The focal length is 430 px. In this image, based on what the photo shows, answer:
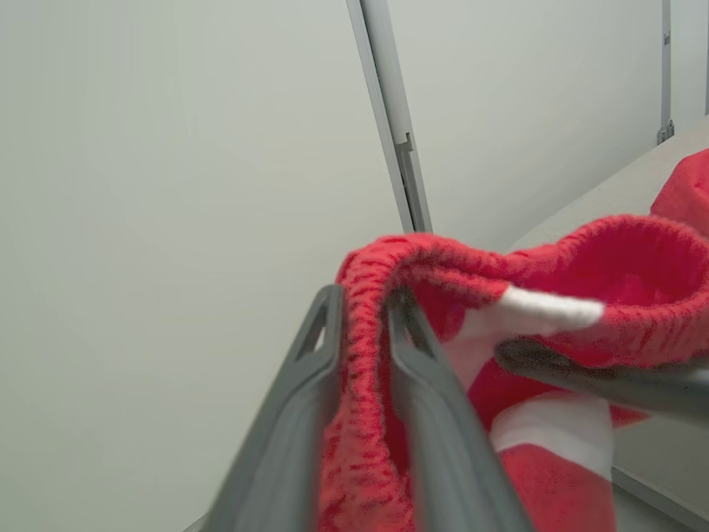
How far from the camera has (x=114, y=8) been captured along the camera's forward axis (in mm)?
485

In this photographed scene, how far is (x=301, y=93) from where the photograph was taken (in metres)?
0.634

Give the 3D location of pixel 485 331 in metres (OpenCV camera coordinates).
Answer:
(0.031, 0.016, 0.100)

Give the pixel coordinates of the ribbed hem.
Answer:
(364, 384)

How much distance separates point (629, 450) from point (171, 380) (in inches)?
23.42

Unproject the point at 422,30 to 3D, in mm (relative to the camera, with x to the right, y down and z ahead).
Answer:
(119, -410, 727)

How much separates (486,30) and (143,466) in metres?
0.957

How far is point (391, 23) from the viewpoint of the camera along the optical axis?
0.692 metres

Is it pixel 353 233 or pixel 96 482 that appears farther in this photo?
pixel 353 233

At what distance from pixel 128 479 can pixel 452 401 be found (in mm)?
695

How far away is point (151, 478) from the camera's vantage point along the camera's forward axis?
626mm

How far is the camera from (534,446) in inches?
4.59

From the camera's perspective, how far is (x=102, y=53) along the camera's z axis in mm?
490

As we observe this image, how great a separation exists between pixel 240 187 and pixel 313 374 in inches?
22.64

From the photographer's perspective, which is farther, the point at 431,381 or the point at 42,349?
the point at 42,349

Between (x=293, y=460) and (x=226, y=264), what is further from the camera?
(x=226, y=264)

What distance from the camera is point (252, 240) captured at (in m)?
0.641

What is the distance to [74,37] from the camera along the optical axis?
18.56 inches
